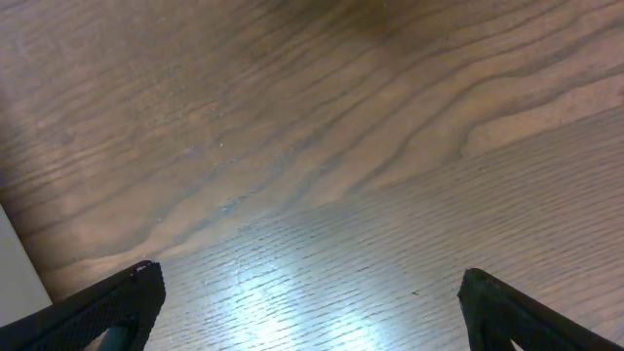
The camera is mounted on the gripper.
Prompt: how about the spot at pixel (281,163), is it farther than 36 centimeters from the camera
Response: No.

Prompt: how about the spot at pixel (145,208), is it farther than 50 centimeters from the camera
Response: No.

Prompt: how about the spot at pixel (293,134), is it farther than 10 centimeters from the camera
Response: Yes.

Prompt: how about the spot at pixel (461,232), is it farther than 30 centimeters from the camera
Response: No.

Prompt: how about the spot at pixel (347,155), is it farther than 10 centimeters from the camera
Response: Yes.

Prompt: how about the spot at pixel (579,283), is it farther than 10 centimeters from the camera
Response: Yes.

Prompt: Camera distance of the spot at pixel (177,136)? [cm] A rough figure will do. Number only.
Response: 21

